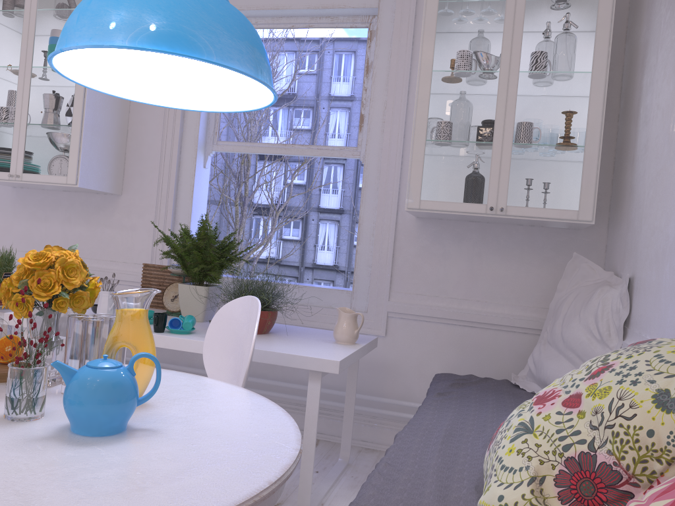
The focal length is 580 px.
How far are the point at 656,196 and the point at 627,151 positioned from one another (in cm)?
63

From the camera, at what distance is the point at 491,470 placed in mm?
1156

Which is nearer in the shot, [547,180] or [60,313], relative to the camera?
[60,313]

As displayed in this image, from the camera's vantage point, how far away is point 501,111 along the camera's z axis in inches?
103

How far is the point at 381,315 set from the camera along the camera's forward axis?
3130 millimetres

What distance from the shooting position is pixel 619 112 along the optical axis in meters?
2.84

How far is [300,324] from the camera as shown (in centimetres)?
324

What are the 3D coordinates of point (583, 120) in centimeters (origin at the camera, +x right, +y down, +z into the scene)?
(106, -57, 252)

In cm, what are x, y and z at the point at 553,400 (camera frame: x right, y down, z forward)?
(43, 29, 116)

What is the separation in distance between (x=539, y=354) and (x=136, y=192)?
96.7 inches

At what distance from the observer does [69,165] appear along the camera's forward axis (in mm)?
3195

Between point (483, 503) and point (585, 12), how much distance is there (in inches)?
88.1

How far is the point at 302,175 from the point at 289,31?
11.0ft

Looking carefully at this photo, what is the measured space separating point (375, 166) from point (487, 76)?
31.5 inches

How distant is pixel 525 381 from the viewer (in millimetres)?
2701

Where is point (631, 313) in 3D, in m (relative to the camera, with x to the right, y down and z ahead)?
(1.12, 0.23, 2.23)

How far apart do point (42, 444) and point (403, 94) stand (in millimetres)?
2543

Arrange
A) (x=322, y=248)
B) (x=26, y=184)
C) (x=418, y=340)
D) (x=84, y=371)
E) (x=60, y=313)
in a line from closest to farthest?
(x=84, y=371), (x=60, y=313), (x=418, y=340), (x=26, y=184), (x=322, y=248)

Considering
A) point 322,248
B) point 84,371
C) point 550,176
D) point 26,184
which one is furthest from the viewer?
point 322,248

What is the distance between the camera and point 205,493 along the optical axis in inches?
35.9

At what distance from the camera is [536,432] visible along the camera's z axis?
111cm

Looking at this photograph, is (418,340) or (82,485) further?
(418,340)

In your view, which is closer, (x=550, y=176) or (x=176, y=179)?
(x=550, y=176)
